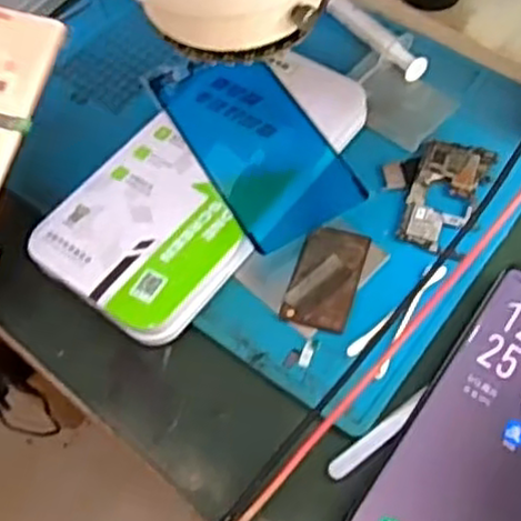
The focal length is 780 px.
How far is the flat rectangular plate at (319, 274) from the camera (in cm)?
43.3
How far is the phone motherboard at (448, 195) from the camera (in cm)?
46.3
